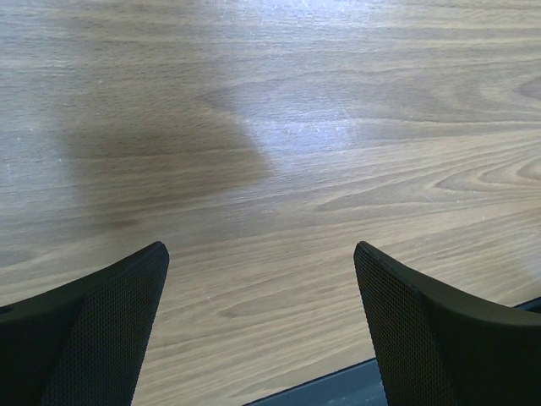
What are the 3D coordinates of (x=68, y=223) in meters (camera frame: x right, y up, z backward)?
(-0.094, -0.008, -0.151)

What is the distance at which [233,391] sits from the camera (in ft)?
0.85

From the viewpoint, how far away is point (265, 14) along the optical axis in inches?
5.62

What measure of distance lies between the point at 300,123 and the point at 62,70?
0.11 m

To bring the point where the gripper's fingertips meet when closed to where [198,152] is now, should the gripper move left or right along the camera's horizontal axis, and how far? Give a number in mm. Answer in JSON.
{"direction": "left", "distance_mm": 30}

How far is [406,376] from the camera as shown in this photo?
3.62 inches

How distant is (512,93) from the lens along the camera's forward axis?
0.736 feet

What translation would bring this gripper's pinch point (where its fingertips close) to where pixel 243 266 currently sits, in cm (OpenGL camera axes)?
(-1.1, -1.7, -5.4)

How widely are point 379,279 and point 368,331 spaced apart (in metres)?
0.20

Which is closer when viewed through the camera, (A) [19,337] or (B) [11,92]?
(A) [19,337]

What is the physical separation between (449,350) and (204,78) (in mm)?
134

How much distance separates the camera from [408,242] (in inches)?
10.09

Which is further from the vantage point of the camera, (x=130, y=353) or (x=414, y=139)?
(x=414, y=139)

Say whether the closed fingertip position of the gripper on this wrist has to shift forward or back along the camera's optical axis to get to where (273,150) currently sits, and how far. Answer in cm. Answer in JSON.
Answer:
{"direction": "forward", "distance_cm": 2.5}

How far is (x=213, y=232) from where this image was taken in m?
0.18

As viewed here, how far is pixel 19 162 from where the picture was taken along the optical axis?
133 mm

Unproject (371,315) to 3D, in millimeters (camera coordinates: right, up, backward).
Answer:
(37, -41, -125)

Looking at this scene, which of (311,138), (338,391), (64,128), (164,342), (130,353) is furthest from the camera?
(338,391)

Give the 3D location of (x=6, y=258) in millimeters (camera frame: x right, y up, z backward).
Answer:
(-120, -23, -148)

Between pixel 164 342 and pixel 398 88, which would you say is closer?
pixel 398 88

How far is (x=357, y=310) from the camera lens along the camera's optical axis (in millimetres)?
273

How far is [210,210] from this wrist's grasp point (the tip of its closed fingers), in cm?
4.2

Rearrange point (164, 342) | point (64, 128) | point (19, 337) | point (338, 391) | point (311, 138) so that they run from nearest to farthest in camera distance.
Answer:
point (19, 337) < point (64, 128) < point (311, 138) < point (164, 342) < point (338, 391)

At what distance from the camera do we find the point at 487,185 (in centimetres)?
26.2

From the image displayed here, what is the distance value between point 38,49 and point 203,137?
6.9 centimetres

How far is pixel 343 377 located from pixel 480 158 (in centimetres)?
23.0

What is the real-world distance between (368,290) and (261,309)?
116 mm
